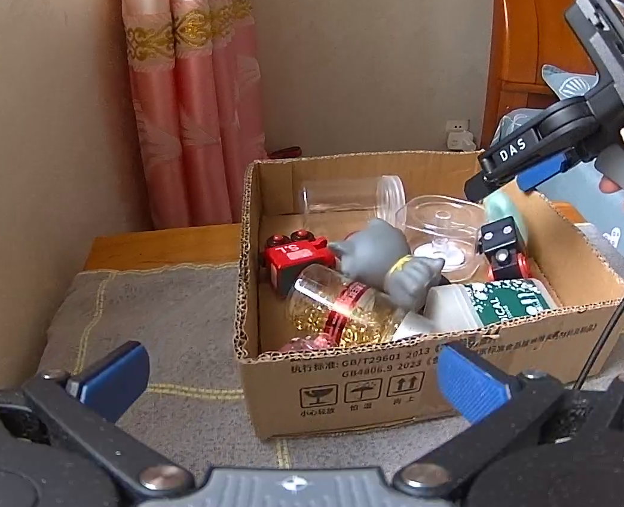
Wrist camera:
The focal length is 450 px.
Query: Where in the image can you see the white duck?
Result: The camera can't see the white duck from here.
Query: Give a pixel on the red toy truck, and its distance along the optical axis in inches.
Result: (293,258), 12.8 inches
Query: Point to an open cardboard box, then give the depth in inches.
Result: (419,378), 9.3 inches
